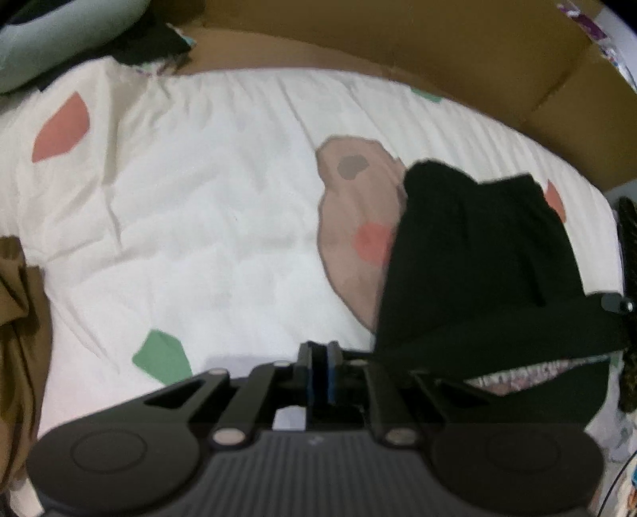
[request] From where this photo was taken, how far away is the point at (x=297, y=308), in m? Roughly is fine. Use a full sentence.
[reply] Relative to the camera, the point at (x=297, y=308) sits at a depth of 0.21 m.
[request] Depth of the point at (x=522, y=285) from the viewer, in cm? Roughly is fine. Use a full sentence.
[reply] The point at (x=522, y=285) appears at a camera distance of 22 cm.
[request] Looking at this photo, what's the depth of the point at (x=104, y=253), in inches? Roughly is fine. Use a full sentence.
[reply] Measured from the camera, the point at (x=104, y=253) is 8 in away.
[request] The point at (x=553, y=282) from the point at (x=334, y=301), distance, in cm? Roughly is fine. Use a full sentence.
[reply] The actual distance between the point at (x=553, y=282) and the point at (x=334, y=301) is close to 22 cm.
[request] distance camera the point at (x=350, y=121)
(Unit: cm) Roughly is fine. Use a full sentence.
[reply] Seen from the camera, the point at (x=350, y=121) lies at a depth of 26 cm.
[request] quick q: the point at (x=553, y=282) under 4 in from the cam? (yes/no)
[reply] No
